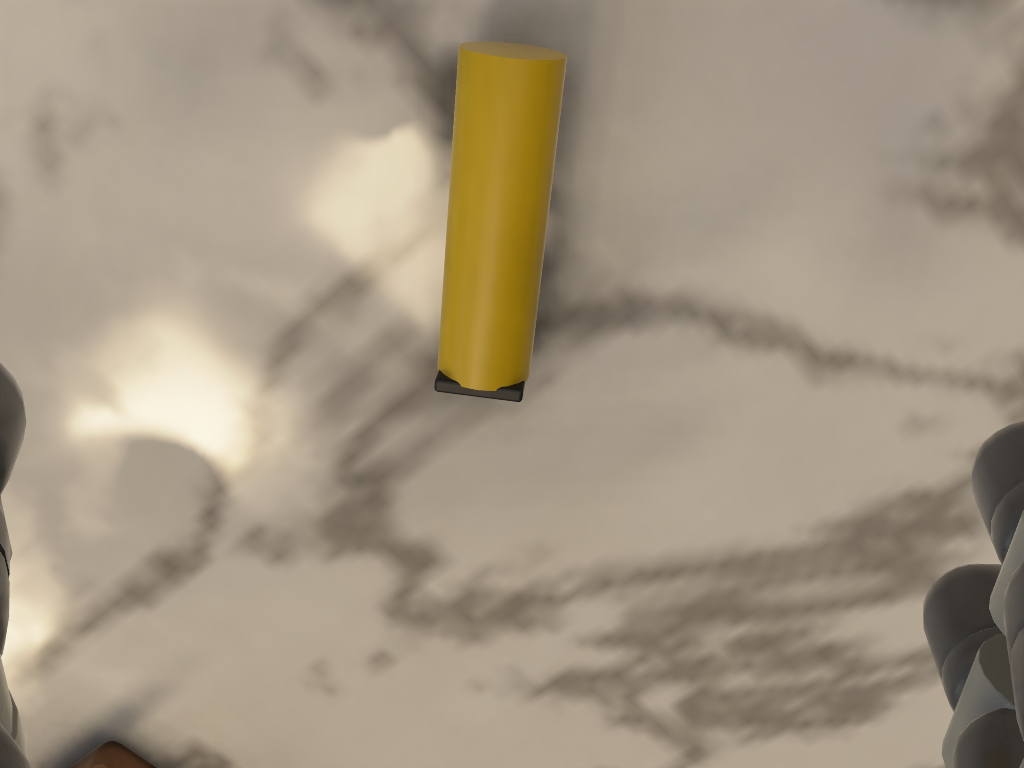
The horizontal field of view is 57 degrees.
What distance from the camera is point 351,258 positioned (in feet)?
0.855

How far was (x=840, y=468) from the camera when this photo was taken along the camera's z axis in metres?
0.291

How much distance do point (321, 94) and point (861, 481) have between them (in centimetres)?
19.7

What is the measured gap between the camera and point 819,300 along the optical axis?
0.870ft

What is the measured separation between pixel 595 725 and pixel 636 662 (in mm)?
33

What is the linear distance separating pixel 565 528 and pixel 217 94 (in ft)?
0.540

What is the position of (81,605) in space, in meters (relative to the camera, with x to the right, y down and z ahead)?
(-0.146, 0.075, 0.318)

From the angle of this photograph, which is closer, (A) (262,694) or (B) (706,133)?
(B) (706,133)

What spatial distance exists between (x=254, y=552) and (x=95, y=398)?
7.0 centimetres

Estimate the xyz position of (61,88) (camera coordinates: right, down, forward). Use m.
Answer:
(-0.116, -0.076, 0.241)

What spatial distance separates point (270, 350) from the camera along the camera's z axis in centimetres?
27.4

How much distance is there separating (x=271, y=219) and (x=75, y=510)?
12.2cm

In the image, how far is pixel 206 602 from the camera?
0.317 meters

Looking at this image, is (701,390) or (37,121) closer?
(37,121)

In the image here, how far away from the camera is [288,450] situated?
0.289m

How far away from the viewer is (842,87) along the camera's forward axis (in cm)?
23.9

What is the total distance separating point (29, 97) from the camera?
0.793 ft

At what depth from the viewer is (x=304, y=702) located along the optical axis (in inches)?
13.29

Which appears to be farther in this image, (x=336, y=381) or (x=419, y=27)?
(x=336, y=381)

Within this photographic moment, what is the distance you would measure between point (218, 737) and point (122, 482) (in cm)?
11.3

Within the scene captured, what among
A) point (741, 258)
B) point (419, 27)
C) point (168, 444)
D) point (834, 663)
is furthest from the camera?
point (834, 663)

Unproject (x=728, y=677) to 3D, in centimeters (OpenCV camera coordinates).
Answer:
(7.6, 10.4, 33.0)

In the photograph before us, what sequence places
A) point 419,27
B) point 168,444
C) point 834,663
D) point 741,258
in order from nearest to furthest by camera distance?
point 419,27 < point 741,258 < point 168,444 < point 834,663
